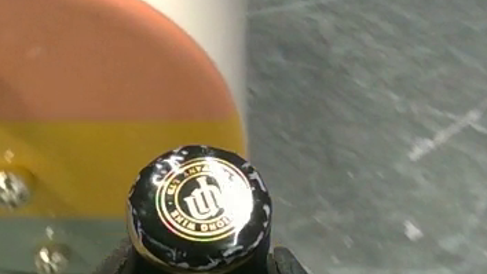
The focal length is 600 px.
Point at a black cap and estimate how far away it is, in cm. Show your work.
Location: (200, 201)
Endpoints: (128, 210), (270, 210)
Size in the image = 270 - 128 = 142 px
True size ≈ 2.7 cm
Depth = focal length · true size / size in the image = 600 · 2.7 / 142 = 11.4 cm
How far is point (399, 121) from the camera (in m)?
0.49
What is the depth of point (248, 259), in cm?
11.2
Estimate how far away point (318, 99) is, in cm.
50.3
